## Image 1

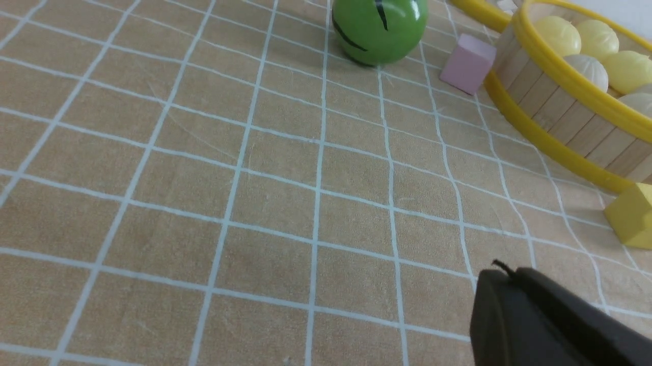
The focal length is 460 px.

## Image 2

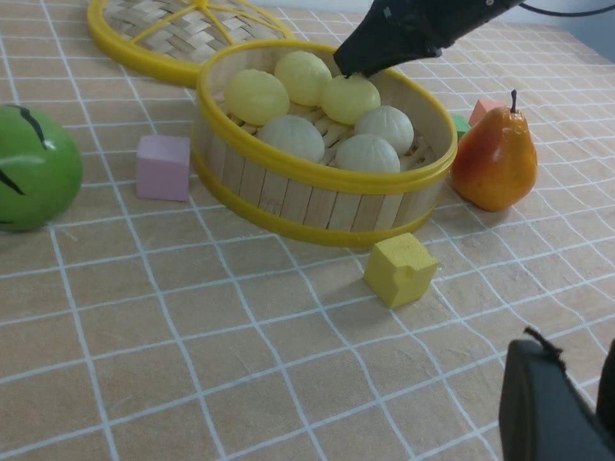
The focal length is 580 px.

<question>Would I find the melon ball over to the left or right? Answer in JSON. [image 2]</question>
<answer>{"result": "left"}</answer>
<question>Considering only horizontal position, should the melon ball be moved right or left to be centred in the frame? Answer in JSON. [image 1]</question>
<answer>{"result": "left"}</answer>
